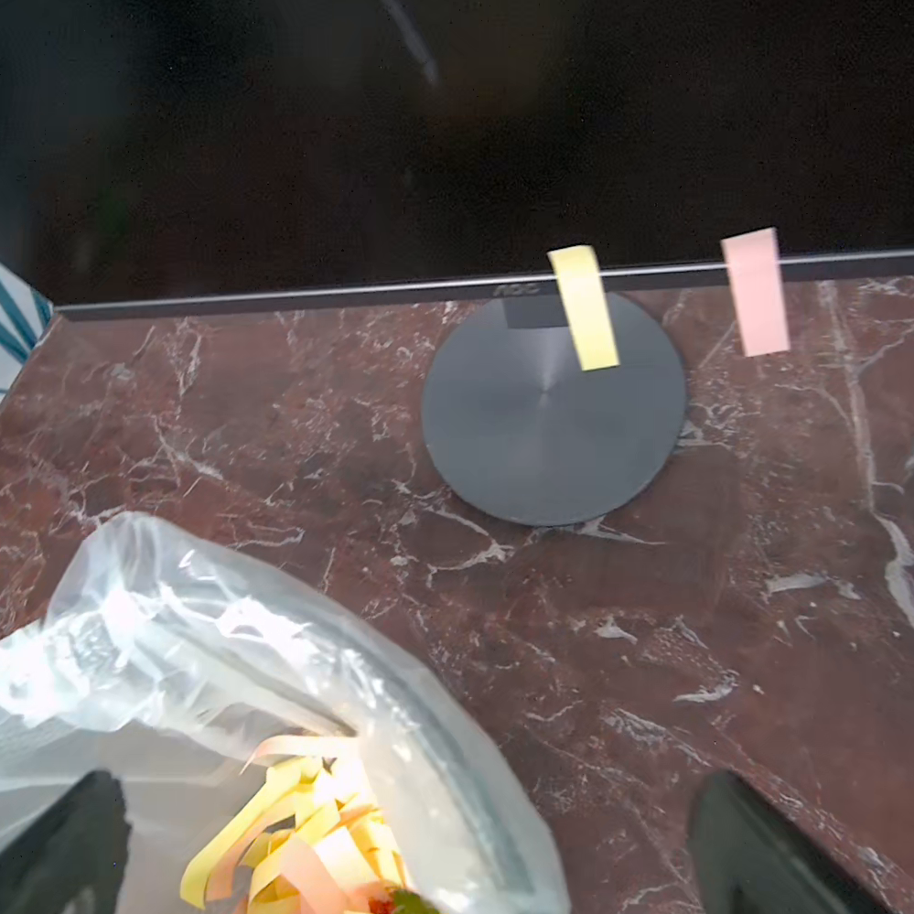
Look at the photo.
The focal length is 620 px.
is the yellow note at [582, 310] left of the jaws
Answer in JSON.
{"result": false}
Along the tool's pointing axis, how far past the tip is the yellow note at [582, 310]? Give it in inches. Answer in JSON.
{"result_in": 9.9}
